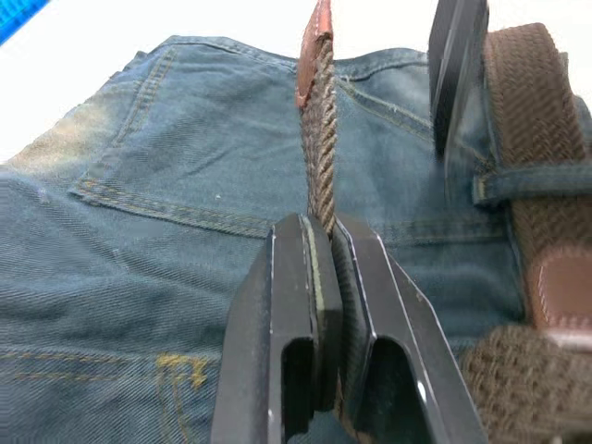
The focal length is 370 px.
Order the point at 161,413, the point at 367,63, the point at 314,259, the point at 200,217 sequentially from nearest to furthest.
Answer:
the point at 314,259 → the point at 161,413 → the point at 200,217 → the point at 367,63

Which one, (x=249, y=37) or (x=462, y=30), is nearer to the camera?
(x=462, y=30)

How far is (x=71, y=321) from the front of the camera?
12.1cm

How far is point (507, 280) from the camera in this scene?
137mm

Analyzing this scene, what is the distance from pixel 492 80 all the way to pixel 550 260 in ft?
0.29

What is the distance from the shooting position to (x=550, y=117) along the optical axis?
0.490 feet

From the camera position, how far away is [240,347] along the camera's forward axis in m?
0.06

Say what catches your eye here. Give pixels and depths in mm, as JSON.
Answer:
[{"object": "braided belt", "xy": [321, 121], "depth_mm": 86}]

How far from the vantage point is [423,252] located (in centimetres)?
15.1

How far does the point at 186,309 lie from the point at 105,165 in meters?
0.10

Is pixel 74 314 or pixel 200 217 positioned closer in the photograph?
pixel 74 314

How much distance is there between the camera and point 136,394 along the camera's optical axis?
0.373 ft

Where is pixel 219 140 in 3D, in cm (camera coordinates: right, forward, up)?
(-4.4, 21.0, 4.7)

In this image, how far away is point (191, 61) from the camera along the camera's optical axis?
0.798 ft

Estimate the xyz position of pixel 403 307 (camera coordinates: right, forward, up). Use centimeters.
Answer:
(1.8, 6.1, -1.4)

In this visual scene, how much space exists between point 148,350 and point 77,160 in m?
0.12

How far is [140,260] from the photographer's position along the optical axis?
0.15 meters

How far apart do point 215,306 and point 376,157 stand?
0.11m
